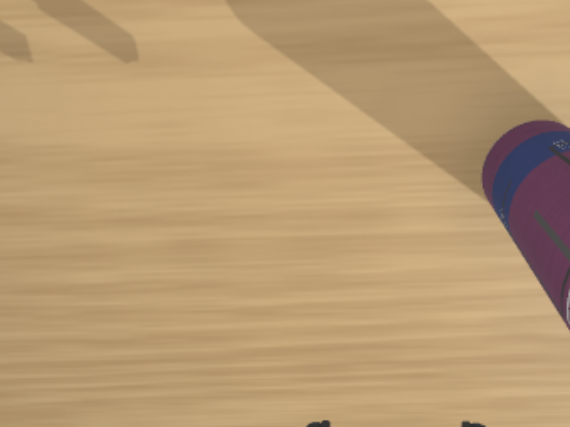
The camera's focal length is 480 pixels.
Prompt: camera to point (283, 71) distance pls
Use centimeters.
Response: The distance between the lens and point (283, 71) is 24.2 centimeters.

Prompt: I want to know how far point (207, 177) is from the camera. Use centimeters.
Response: Measured from the camera, point (207, 177) is 26.9 centimeters away.

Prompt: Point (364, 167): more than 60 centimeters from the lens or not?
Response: No.

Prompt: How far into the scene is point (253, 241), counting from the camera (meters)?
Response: Looking through the camera, point (253, 241) is about 0.279 meters away.

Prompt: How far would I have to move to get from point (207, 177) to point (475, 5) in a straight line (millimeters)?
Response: The segment joining point (207, 177) and point (475, 5) has a length of 156 millimeters.

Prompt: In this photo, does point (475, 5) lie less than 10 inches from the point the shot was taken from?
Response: Yes.

